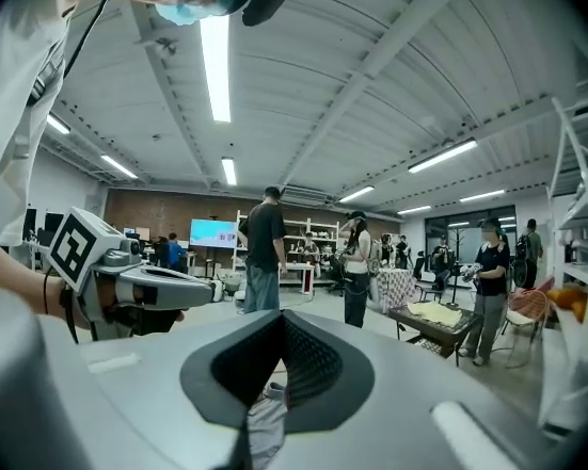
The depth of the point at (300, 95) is 1.5 meters.
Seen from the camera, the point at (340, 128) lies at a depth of 2.1 meters.
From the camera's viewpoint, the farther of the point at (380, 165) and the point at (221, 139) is the point at (380, 165).
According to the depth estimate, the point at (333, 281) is 4.6 meters from the camera.
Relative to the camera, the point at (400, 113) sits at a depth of 1.6 meters.
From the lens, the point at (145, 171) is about 3.1 meters away.
